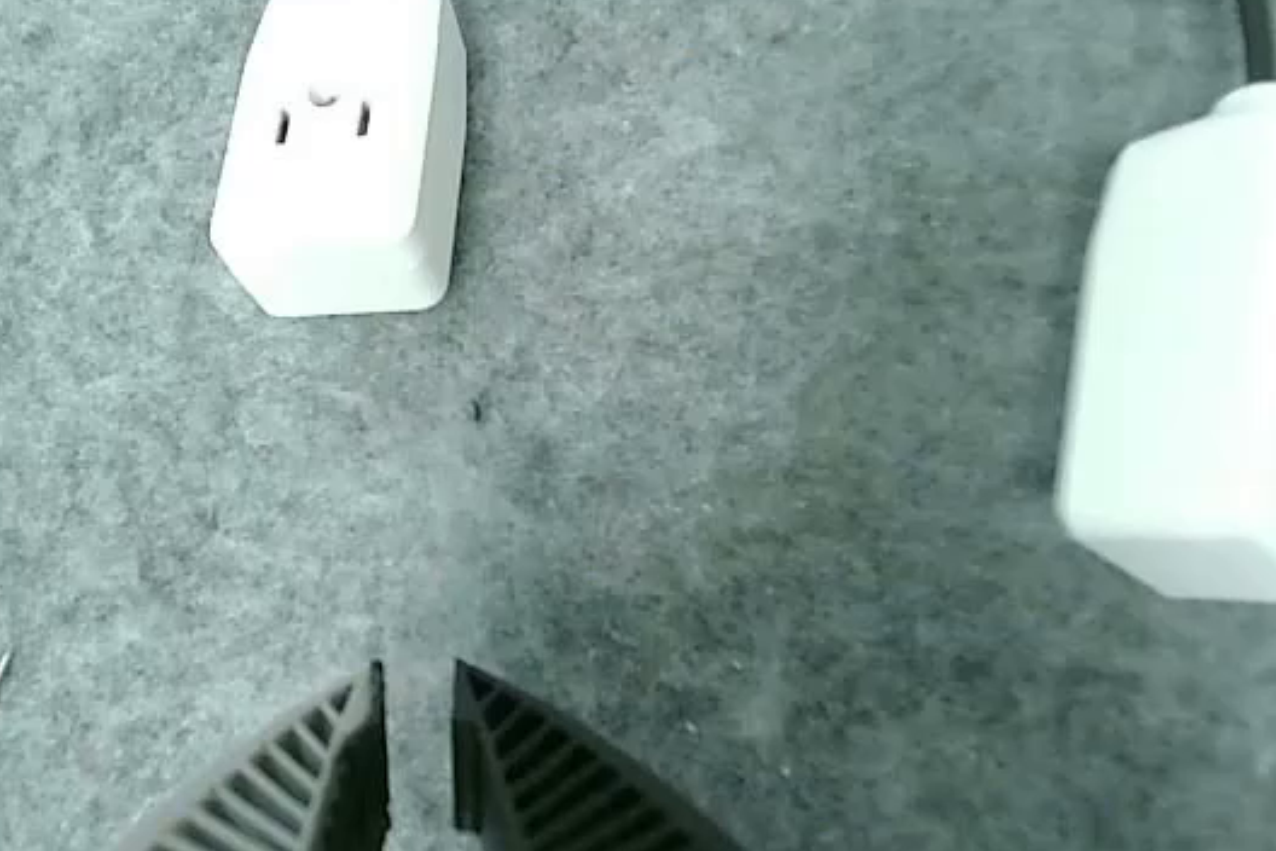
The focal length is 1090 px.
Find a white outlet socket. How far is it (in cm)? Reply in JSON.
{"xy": [341, 146], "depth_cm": 14.7}
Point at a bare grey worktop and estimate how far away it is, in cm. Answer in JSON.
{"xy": [25, 462], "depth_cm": 17.6}
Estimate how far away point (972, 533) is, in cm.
13.9
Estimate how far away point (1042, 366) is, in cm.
14.1
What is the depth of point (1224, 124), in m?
0.119
